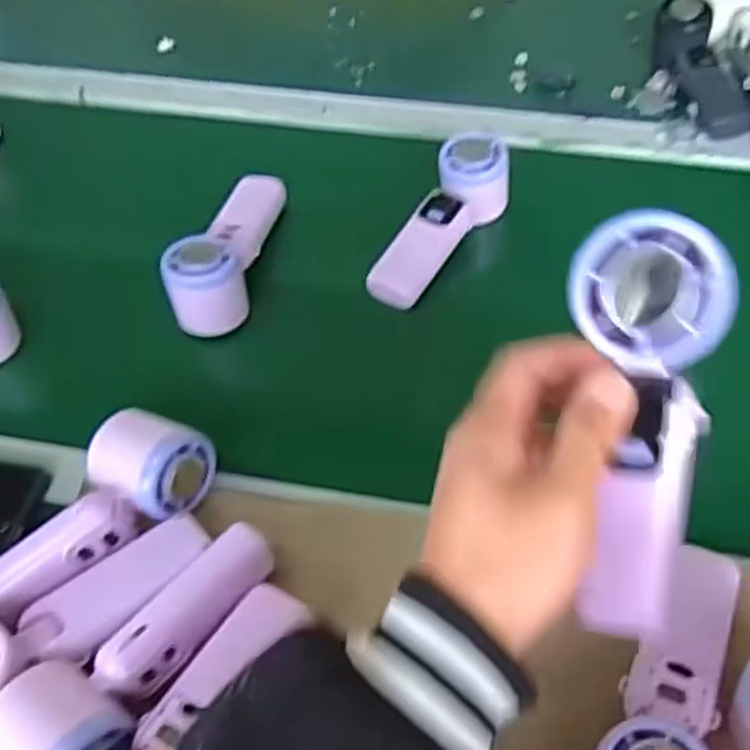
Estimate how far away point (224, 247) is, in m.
0.588
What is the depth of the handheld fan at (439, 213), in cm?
61.6
